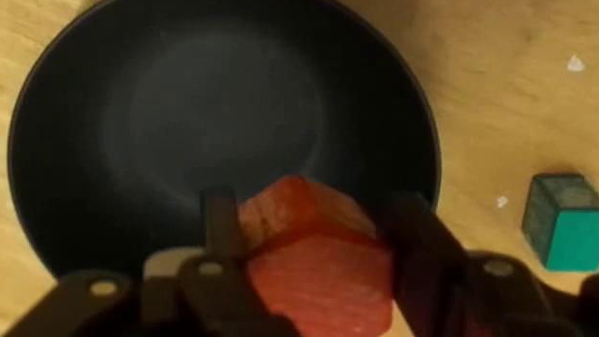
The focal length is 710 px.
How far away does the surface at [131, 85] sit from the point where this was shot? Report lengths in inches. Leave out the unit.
12.6

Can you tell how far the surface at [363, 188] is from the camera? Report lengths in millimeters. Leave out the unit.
331

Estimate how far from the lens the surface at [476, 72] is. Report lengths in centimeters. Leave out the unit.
33.5

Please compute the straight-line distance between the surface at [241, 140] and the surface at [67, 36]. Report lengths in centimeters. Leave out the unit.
11.2

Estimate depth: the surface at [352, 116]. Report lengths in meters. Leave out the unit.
0.326

